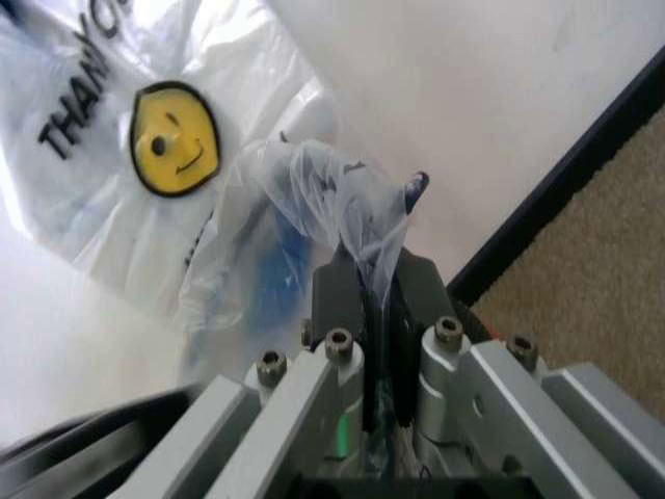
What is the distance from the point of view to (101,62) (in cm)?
29.9

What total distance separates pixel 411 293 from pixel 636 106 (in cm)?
47.5

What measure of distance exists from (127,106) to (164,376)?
0.276m

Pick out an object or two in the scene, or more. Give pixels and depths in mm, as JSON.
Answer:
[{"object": "garbage bag", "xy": [343, 203], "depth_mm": 129}]

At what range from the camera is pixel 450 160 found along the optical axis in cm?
39.7

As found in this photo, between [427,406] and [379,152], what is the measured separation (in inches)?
12.47

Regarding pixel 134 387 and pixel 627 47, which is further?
pixel 134 387

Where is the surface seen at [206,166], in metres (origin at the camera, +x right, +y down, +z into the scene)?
(-0.124, -0.065, 0.344)

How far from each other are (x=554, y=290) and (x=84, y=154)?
53.5cm

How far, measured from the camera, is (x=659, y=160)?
0.383m

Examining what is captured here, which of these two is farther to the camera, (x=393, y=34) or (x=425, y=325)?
(x=393, y=34)

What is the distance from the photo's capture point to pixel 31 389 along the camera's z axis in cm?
44.0

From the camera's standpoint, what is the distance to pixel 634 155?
0.403 m

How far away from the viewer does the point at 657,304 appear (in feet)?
1.114

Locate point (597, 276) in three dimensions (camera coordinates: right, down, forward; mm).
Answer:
(315, 21, 387)

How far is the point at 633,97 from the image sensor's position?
394 mm

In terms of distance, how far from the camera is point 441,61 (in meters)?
0.347

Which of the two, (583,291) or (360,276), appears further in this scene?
(583,291)
